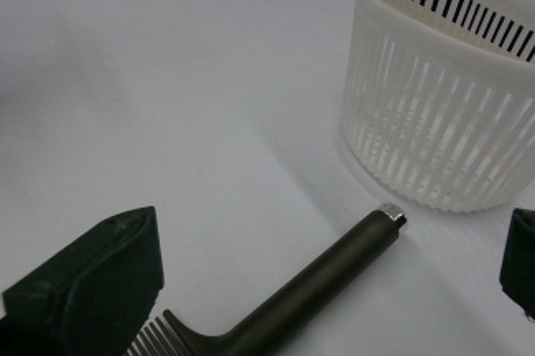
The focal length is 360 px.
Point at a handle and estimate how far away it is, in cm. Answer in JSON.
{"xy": [285, 312], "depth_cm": 14.5}
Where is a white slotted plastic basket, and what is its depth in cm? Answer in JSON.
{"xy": [481, 78], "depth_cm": 14.2}
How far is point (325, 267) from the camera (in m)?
0.157
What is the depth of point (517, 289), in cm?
8.7
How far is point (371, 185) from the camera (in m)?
0.220
